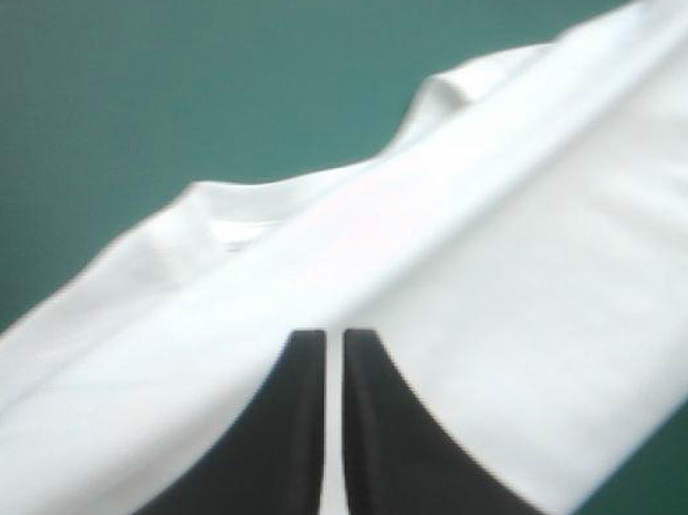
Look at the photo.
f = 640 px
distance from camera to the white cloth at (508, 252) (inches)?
11.2 in
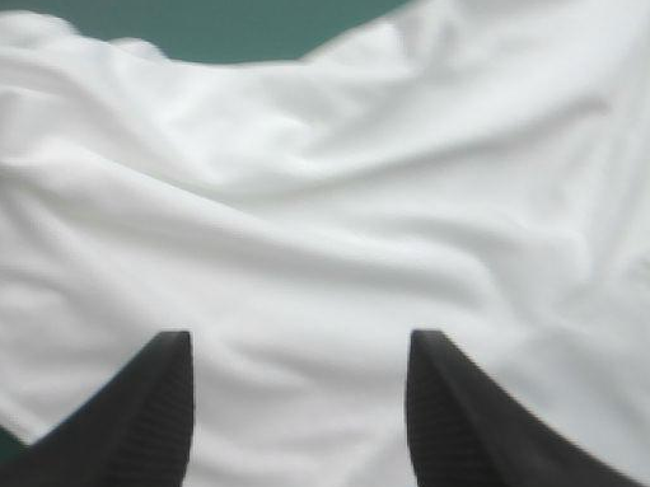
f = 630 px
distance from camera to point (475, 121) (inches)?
13.3 in
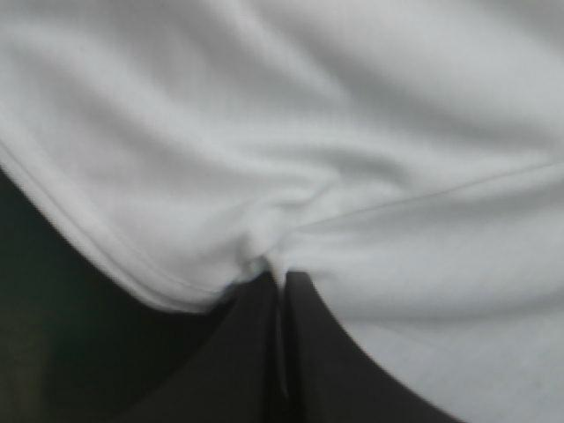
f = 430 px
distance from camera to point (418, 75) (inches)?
5.0 in
